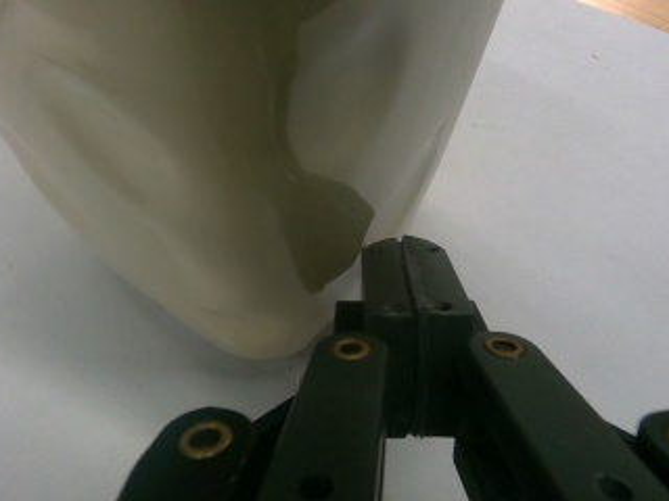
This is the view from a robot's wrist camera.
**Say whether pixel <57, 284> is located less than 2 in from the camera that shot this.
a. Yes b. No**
b

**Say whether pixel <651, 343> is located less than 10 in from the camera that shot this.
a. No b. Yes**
b

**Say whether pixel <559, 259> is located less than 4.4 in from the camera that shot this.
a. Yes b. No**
b

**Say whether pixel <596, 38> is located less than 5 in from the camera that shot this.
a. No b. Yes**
a

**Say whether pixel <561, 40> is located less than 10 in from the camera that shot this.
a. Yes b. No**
a

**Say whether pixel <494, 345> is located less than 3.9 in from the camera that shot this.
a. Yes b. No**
a

